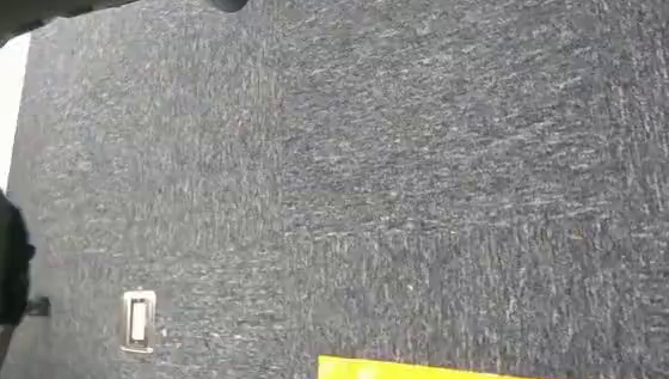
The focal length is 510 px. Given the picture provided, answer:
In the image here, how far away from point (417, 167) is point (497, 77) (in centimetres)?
14.2

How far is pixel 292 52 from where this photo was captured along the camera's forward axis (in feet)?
2.64

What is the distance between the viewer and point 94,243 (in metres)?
1.14

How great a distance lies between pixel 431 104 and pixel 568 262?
240 millimetres

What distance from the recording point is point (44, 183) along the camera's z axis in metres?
1.36

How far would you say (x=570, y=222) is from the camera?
51.3 centimetres

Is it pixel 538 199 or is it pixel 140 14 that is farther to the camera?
pixel 140 14

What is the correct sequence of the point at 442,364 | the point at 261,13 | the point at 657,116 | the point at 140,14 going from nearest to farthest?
1. the point at 657,116
2. the point at 442,364
3. the point at 261,13
4. the point at 140,14

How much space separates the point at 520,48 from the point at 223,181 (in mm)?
521

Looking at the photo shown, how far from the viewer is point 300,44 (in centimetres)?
79.2

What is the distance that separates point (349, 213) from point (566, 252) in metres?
0.28

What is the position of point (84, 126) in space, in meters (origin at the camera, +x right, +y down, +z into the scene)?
(-0.623, -0.159, 1.248)

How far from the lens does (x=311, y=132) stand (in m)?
0.76

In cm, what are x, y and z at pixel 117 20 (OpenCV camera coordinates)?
(-52.9, -41.1, 120.6)

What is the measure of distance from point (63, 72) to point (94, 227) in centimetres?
51.3

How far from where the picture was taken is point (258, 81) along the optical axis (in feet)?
2.78

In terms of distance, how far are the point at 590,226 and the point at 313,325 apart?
1.243 ft

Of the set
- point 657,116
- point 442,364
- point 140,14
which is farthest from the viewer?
point 140,14

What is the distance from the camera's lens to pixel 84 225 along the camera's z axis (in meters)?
1.18

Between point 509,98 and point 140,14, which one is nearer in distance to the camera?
point 509,98

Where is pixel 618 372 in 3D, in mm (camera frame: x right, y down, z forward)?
(255, 164, 474)

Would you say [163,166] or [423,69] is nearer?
[423,69]

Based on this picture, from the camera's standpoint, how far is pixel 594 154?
505 millimetres
